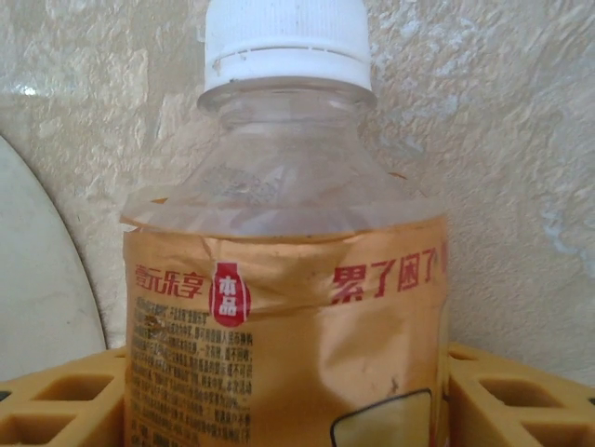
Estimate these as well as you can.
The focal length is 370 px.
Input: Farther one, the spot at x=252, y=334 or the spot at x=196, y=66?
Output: That would be the spot at x=196, y=66.
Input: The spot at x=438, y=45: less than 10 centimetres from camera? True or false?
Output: true
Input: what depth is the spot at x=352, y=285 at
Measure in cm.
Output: Roughly 5.3 centimetres from the viewpoint.
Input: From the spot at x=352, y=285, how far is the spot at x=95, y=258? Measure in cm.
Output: Looks like 11.2 centimetres.
